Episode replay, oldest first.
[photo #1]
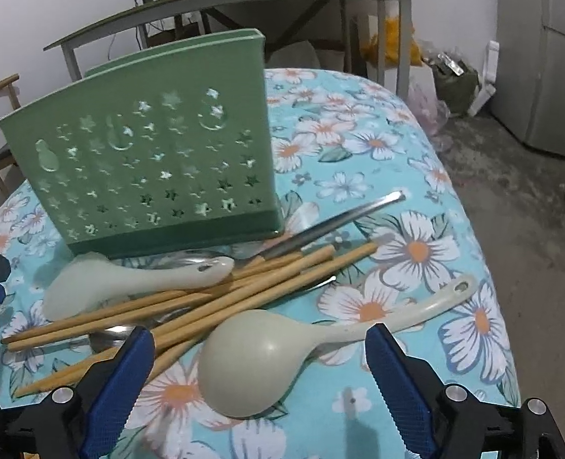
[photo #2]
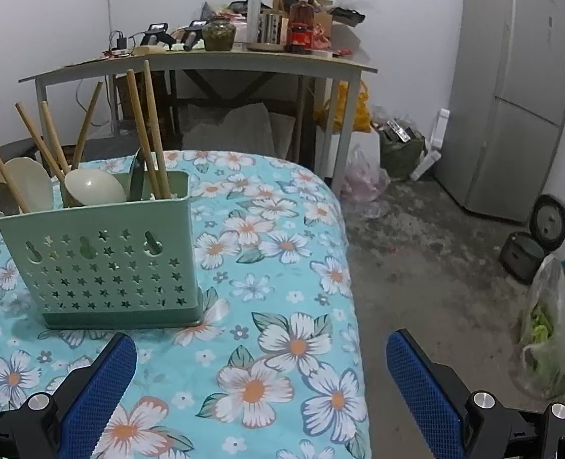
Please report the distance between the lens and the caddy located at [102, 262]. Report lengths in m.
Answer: 0.231
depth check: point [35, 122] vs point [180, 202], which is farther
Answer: point [35, 122]
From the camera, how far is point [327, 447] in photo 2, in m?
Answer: 0.199
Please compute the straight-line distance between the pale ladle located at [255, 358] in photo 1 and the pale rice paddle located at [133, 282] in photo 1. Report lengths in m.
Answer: 0.100
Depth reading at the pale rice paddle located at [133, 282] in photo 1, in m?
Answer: 0.183
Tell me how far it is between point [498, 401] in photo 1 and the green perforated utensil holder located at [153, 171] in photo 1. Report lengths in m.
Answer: 0.249
